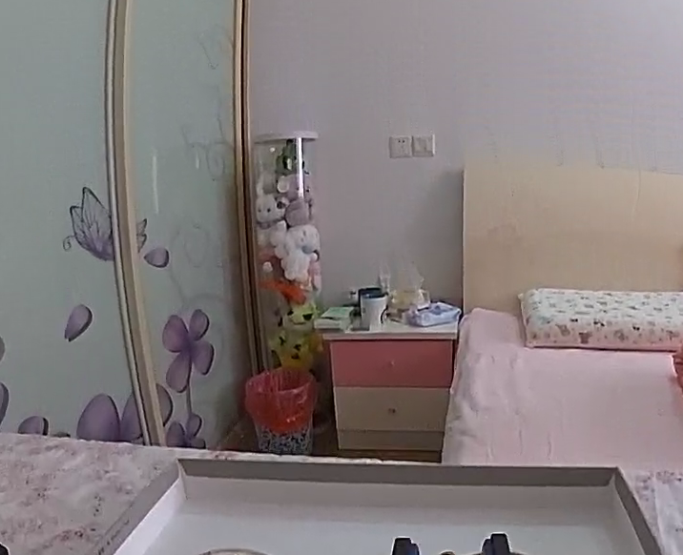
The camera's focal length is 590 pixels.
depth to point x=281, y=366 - 2.260 metres
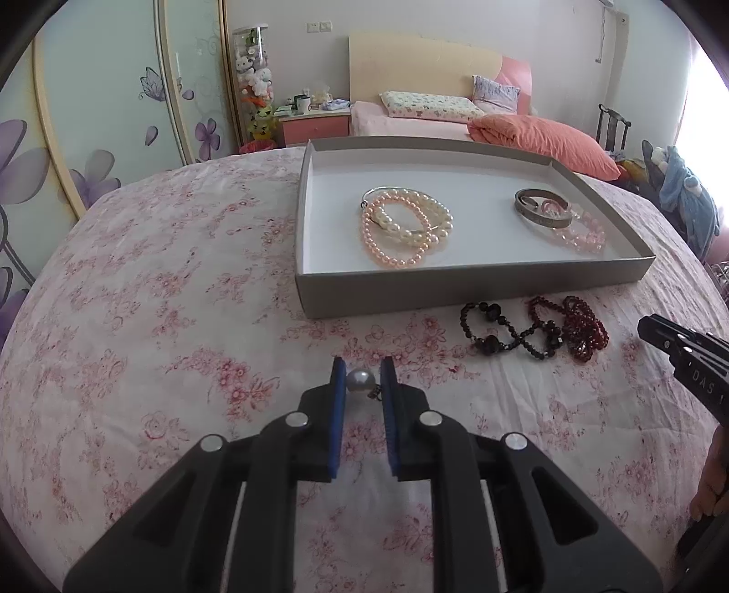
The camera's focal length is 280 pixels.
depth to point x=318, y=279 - 0.129 metres
